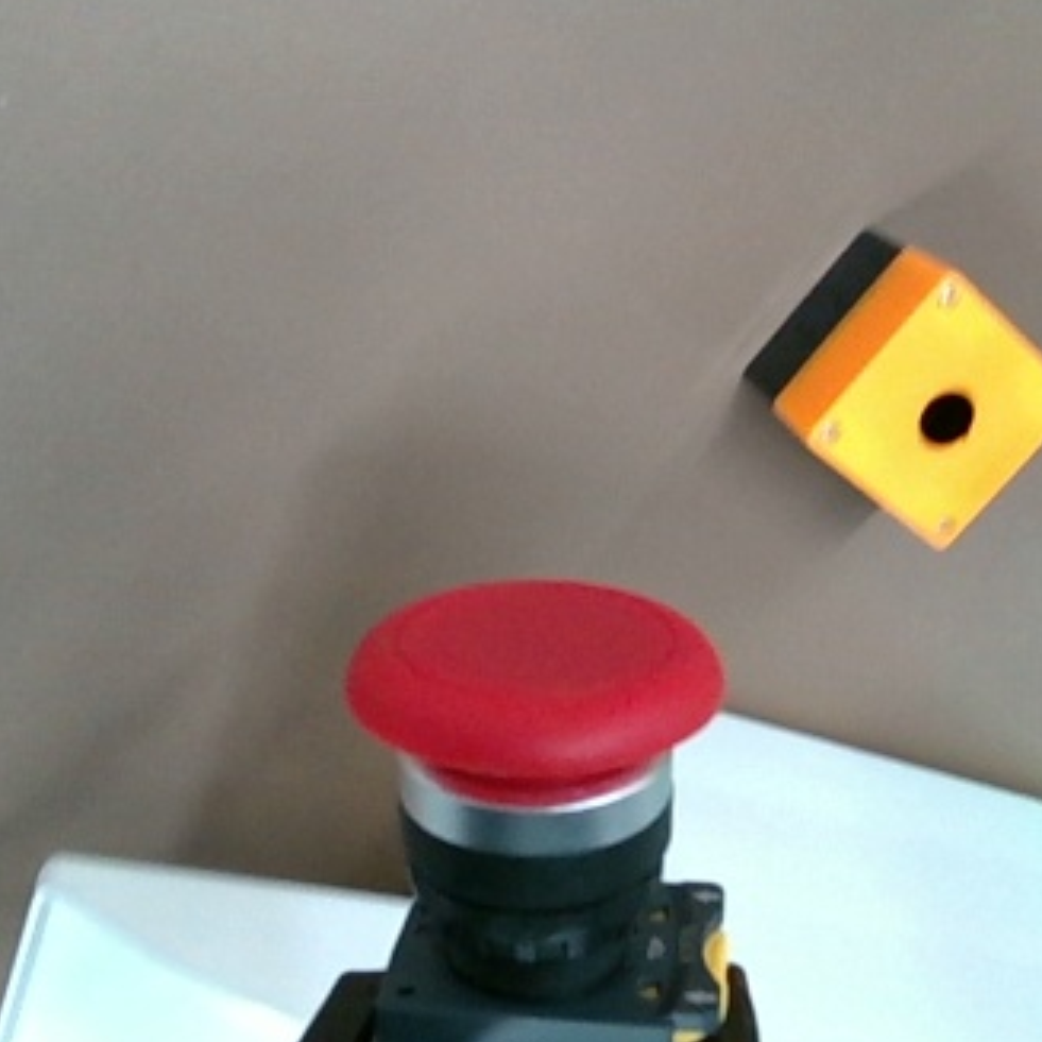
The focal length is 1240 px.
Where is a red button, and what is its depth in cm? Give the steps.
Position in the image: (527, 689)
Opposite edges: (348, 691), (721, 691)
Apparent size = 721 - 348 = 373 px
Real size ≈ 3.9 cm
Depth = focal length × real size / apparent size = 1240 × 3.9 / 373 = 13.0 cm
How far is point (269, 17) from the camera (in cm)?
36.8
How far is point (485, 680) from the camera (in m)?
0.13
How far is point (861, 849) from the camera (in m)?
0.47
